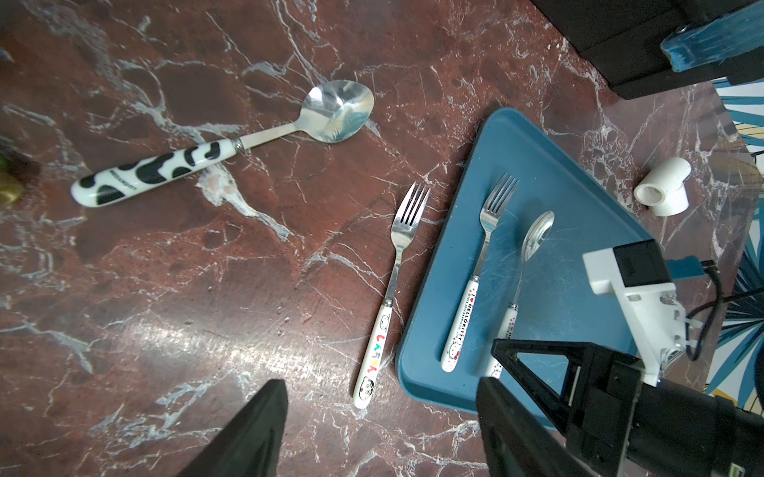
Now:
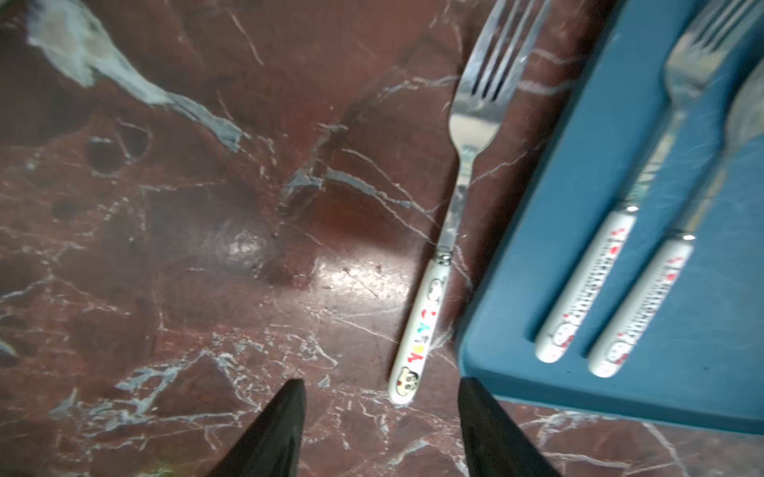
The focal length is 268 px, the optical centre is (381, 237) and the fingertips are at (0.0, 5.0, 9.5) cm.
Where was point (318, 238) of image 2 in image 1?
[320, 290]
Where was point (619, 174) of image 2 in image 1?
[469, 262]
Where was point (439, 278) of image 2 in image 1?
[386, 314]
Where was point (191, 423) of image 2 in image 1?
[202, 438]
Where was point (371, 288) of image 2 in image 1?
[347, 323]
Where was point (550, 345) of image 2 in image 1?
[448, 358]
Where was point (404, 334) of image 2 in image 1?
[365, 354]
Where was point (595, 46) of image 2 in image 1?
[450, 205]
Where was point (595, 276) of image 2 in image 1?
[465, 314]
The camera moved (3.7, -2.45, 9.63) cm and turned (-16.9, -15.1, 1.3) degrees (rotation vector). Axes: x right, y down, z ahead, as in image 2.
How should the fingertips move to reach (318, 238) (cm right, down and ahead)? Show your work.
Match in image 1: (320, 290)
Lens distortion: small
With the camera's turn undone = (320, 290) rotated by (16.9, 15.1, -1.3) degrees = (393, 210)
Shift in x = 393 - 318 = 75 px
Pixels from centre = 393 - 381 = 12 px
Depth = (focal length * move right - pixels from centre * move ahead) / shift = (268 * 3.7 - 12 * 9.63) / 75 = (991.6 - 115.56) / 75 = 876.04 / 75 = 11.7 cm
Right of the camera = (x - centre x) * depth / focal length = (318 - 381) * 11.7 / 268 = -2.8 cm
Down from the camera = (y - centre y) * depth / focal length = (238 - 237) * 11.7 / 268 = 0.0 cm
Offset = (right, down, depth) - fingertips = (-2.8, 0.0, 11.7) - (0.0, 5.0, 9.5) = (-2.8, -5.0, 2.2) cm
Between the fingers? no
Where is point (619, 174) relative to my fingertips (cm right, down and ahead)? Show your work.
Match in image 1: (469, 262)
Lens distortion: small
With the camera's turn undone = (469, 262) rotated by (16.9, 15.1, -1.3) degrees = (560, 176)
Shift in x = 560 - 619 = -59 px
Pixels from centre = 560 - 381 = 179 px
Depth = (focal length * move right - pixels from centre * move ahead) / shift = (268 * 3.7 - 179 * 9.63) / (-59) = (991.6 - 1723.77) / (-59) = -732.17 / (-59) = 12.4 cm
Right of the camera: about 11.0 cm
Down from the camera: about -2.7 cm
Offset = (right, down, depth) - fingertips = (11.0, -2.7, 12.4) - (0.0, 5.0, 9.5) = (11.0, -7.7, 2.9) cm
Between the fingers? no
